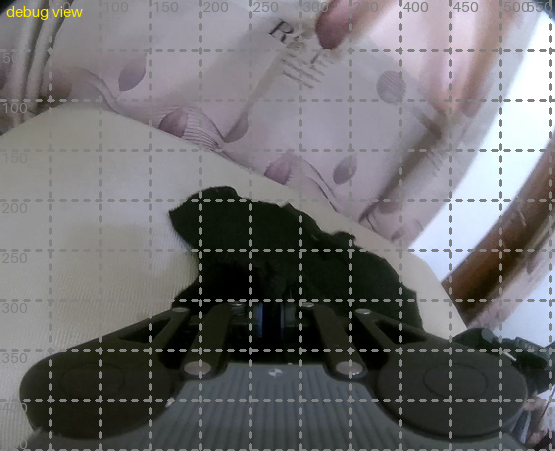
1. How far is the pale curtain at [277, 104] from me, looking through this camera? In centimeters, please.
Roughly 47 cm.
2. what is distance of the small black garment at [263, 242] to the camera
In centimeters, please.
Roughly 37 cm.
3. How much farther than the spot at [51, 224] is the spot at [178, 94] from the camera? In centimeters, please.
Roughly 24 cm.
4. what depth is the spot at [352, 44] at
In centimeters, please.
Roughly 38 cm.
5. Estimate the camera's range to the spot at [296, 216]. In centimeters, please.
Roughly 47 cm.
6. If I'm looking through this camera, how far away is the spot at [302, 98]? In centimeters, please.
Roughly 47 cm.
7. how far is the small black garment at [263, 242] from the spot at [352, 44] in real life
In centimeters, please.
Roughly 40 cm.
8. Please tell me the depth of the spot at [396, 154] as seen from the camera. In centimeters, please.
Roughly 59 cm.
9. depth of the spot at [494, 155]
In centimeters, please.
Roughly 62 cm.
